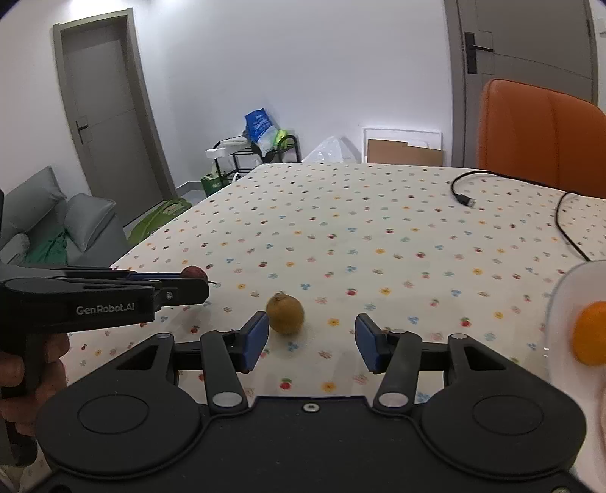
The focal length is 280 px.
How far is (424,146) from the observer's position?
1.43 m

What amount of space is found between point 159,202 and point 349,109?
2.06 m

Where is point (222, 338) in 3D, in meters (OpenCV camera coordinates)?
(-0.030, 0.030, 0.091)

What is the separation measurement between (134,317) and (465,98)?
161.5 centimetres

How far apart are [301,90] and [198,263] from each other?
1672mm

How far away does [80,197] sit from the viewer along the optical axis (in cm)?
141.0

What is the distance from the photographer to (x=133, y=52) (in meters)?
1.66

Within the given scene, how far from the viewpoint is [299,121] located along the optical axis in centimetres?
173.5

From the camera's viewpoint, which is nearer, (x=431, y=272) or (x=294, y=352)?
(x=294, y=352)

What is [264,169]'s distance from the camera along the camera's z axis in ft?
1.62

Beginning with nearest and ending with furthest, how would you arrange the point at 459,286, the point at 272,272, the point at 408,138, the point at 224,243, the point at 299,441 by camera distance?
1. the point at 299,441
2. the point at 459,286
3. the point at 272,272
4. the point at 224,243
5. the point at 408,138

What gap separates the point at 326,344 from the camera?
177 millimetres

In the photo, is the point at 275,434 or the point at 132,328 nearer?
the point at 275,434

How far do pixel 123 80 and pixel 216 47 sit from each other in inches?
40.66

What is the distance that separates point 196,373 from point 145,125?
2710 mm

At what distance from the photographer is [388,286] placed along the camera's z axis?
21.3 cm

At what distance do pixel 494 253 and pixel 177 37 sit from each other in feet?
8.65

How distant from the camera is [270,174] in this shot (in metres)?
0.47

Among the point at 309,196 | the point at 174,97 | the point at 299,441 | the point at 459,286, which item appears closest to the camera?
the point at 299,441

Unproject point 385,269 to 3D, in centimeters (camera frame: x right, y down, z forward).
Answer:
(6.2, 1.5, 23.0)

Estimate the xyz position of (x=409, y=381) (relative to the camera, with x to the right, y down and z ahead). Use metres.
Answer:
(0.025, 0.033, 0.063)

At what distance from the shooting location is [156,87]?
6.607ft

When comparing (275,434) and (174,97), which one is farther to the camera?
(174,97)
